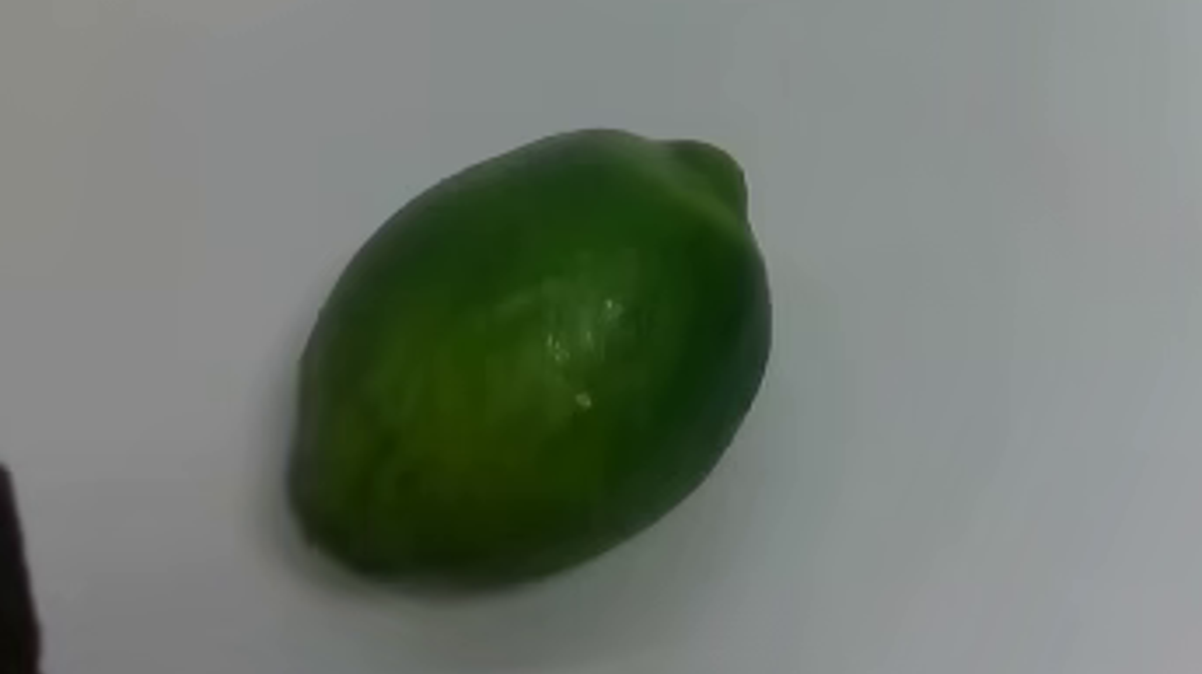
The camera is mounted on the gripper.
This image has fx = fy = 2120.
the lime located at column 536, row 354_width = 77mm
